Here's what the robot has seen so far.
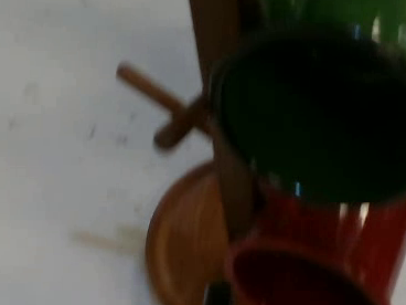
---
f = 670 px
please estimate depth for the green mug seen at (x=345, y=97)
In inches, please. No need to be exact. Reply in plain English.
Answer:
12 inches, roughly.
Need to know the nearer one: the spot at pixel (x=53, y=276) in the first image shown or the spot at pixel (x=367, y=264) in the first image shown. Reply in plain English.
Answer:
Going with the spot at pixel (x=367, y=264) in the first image shown.
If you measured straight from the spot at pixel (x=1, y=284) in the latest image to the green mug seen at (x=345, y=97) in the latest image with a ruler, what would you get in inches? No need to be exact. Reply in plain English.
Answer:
About 12 inches apart.
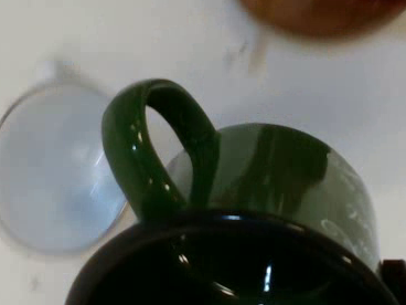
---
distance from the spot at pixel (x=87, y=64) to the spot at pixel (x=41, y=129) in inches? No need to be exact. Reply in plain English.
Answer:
About 4 inches, straight-line.
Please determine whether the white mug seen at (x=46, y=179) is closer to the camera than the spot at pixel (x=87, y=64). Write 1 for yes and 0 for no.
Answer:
1
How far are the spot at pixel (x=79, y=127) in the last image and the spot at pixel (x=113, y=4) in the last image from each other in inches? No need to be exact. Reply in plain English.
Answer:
Straight line: 5 inches.
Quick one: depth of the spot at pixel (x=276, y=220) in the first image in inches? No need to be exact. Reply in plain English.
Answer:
Maybe 14 inches.
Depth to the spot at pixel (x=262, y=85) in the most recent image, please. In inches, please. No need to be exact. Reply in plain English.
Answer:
It's roughly 18 inches from the lens.
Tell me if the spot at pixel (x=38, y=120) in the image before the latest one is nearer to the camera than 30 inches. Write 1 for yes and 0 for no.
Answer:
1
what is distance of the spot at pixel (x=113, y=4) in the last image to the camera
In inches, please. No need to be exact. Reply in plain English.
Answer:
Approximately 21 inches.
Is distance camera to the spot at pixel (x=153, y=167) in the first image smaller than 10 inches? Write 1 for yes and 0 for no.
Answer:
0
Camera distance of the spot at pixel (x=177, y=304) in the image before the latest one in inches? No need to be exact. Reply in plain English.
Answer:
I'd say 18 inches.
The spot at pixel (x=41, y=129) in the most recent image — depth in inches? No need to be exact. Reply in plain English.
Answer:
Around 17 inches.
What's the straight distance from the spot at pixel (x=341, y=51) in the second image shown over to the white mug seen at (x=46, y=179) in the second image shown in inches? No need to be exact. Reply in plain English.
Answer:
Around 8 inches.
